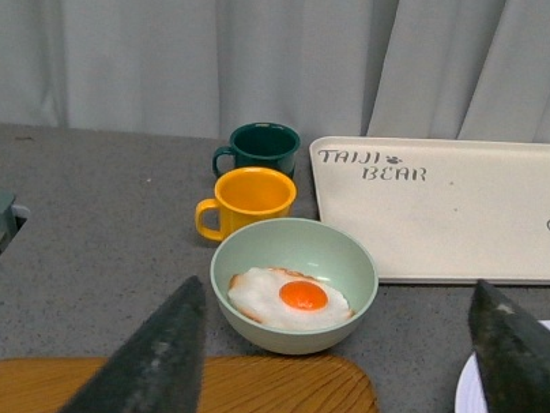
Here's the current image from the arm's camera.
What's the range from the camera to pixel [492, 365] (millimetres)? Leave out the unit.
89
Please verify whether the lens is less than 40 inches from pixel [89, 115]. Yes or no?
Yes.
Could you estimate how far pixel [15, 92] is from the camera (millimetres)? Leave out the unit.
711
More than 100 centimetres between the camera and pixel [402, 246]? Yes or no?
No.
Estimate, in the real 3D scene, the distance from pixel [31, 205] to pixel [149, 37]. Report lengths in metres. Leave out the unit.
0.241
